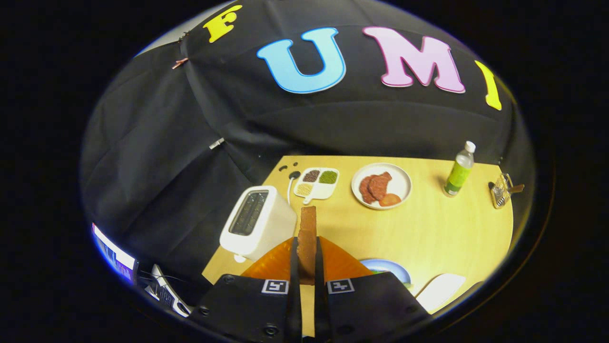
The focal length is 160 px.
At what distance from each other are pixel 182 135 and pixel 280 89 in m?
0.67

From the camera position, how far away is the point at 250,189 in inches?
17.48

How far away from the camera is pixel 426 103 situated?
0.39m

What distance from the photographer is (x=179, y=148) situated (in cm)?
67.9

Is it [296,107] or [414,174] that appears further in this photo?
[296,107]

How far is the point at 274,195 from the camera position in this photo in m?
0.40

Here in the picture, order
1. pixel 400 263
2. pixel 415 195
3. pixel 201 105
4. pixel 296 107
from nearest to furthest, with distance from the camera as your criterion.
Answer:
pixel 400 263
pixel 415 195
pixel 296 107
pixel 201 105

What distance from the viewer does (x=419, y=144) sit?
53.0 centimetres

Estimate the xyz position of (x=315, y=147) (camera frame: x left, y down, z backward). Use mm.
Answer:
(-38, -177, -799)

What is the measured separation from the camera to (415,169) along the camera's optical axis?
1.647 ft

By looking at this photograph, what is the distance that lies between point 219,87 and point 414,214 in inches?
44.69

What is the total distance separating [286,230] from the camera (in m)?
0.42

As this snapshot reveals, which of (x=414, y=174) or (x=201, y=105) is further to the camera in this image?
(x=201, y=105)

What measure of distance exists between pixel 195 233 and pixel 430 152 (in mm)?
1379

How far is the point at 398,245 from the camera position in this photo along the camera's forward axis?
1.078 feet

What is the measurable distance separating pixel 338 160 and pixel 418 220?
45.8 centimetres

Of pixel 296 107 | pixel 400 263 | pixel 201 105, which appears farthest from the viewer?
pixel 201 105

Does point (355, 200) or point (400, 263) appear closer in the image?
point (400, 263)

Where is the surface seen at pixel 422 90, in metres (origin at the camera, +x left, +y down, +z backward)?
(-0.405, -0.355, -0.349)

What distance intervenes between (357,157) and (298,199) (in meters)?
0.34

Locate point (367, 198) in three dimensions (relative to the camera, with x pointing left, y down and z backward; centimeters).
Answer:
(-18.9, 7.9, -47.5)

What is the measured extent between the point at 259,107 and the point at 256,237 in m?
0.71

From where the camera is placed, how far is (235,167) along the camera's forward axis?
1039 millimetres
